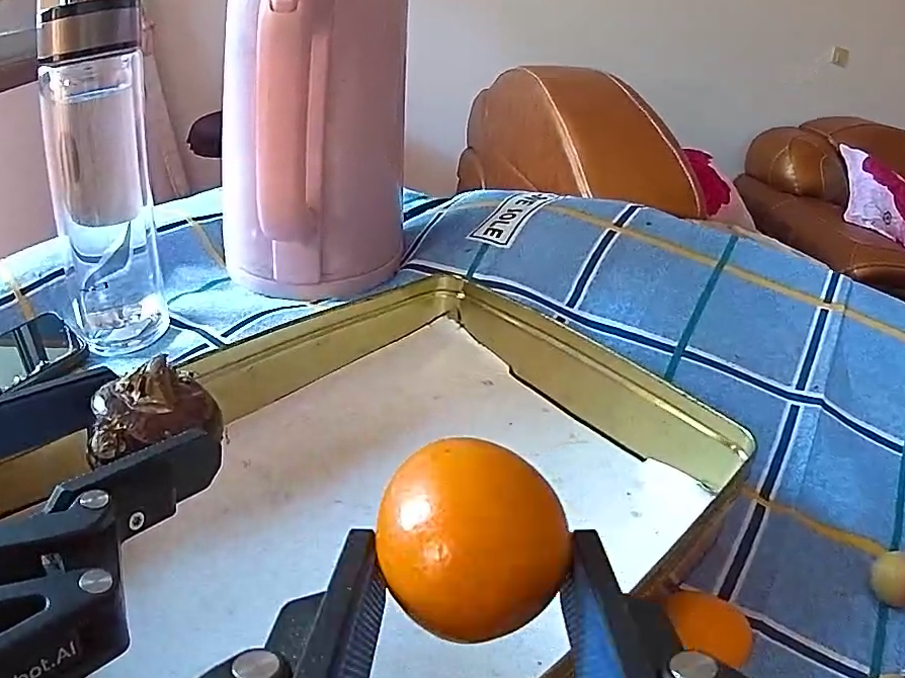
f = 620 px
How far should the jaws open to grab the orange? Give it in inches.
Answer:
Around 1.4 inches.
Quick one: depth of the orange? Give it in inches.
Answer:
Around 3.9 inches.
